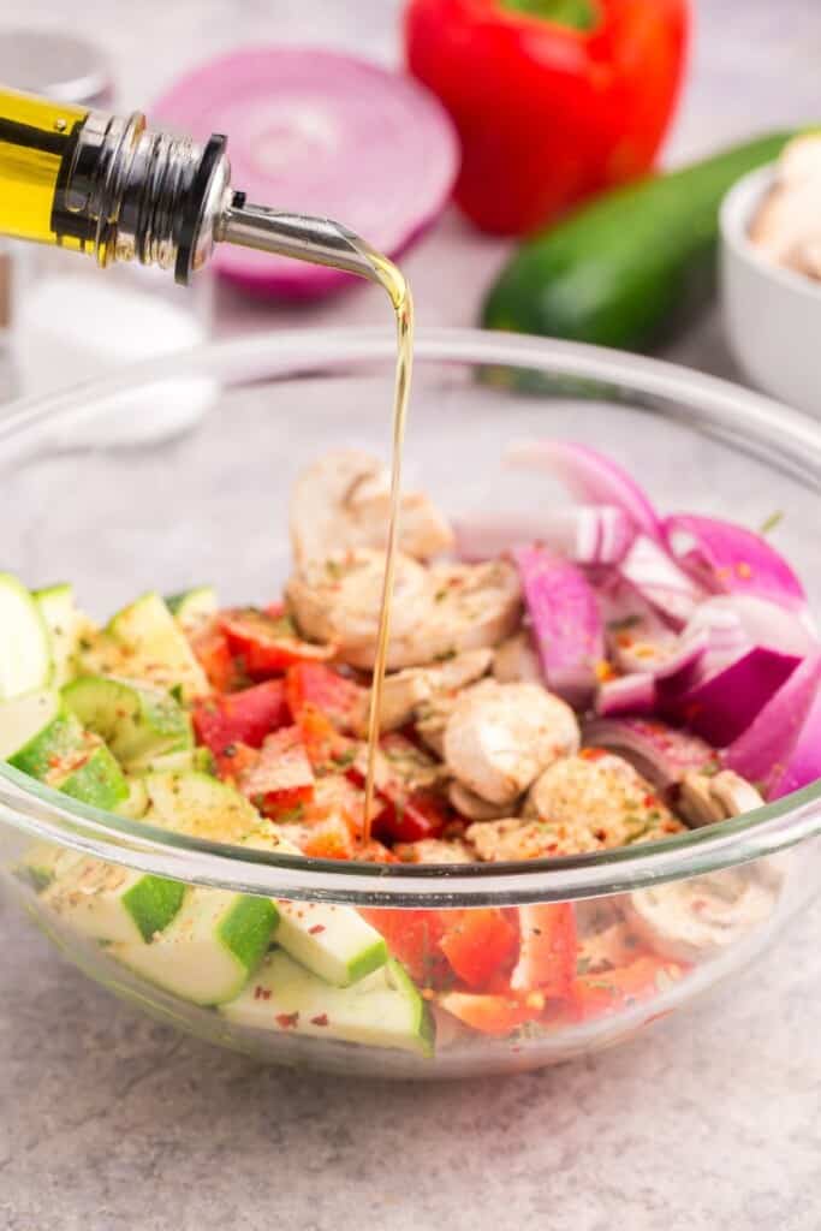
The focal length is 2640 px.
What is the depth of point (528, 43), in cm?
83.5
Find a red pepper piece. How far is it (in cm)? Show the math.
Pixel: (267, 643)
Edges: (219, 624), (331, 658)
Apparent size = √((331 - 219)² + (658 - 624)²) = 117 px
Real size ≈ 2.4 cm
Depth = focal length · real size / apparent size = 2640 · 2.4 / 117 = 54.2 cm
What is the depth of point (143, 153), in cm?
42.9
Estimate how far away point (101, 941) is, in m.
0.454
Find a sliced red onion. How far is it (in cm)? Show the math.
Pixel: (320, 150)
Edges: (172, 89), (444, 204)
Apparent size = √((444 - 172)² + (204 - 89)²) = 295 px
Real size ≈ 9.3 cm
Depth = focal length · real size / apparent size = 2640 · 9.3 / 295 = 83.2 cm
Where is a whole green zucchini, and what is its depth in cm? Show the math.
Pixel: (625, 259)
Edges: (491, 327), (787, 138)
Apparent size = √((787 - 491)² + (327 - 138)²) = 351 px
Real size ≈ 10.2 cm
Depth = focal length · real size / apparent size = 2640 · 10.2 / 351 = 76.7 cm
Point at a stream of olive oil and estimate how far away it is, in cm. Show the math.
Pixel: (397, 476)
Edges: (367, 840), (402, 274)
Apparent size = √((402 - 367)² + (840 - 274)²) = 567 px
Real size ≈ 10.4 cm
Depth = focal length · real size / apparent size = 2640 · 10.4 / 567 = 48.4 cm
